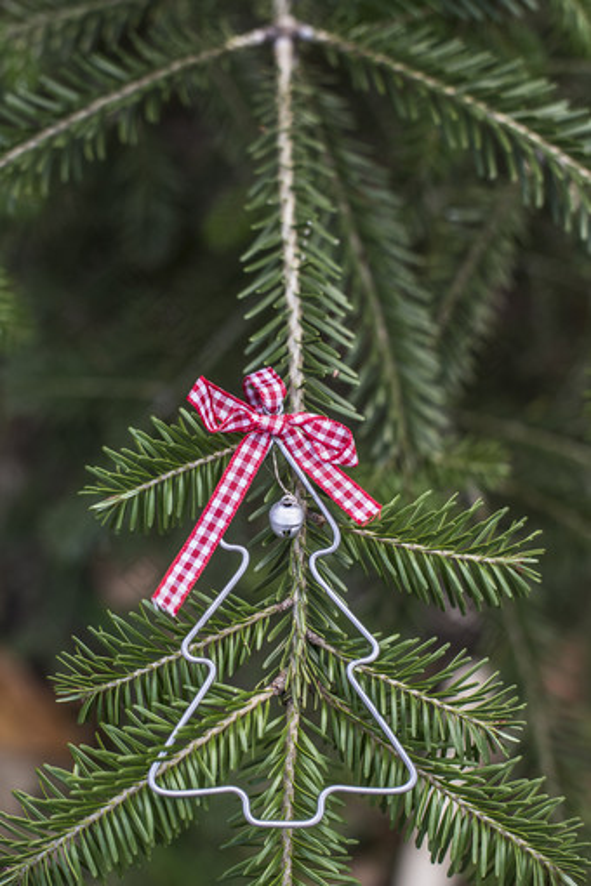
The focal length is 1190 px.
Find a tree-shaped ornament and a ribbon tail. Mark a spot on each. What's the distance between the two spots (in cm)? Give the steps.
Tree-shaped ornament: pixel (284, 518), depth ~ 28.7 cm
Ribbon tail: pixel (212, 523), depth ~ 29.6 cm
Offset in the image plane ~ 1.8 cm
Depth offset = 29.6 - 28.7 = 0.9 cm
Straight-line distance = sqrt(offset in the image plane**2 + depth offset**2) = sqrt(1.8**2 + 0.9**2) = 2.0 cm
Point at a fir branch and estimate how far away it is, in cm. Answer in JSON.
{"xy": [381, 299], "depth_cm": 39.1}
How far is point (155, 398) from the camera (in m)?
0.52
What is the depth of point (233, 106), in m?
0.45
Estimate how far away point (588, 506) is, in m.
0.46
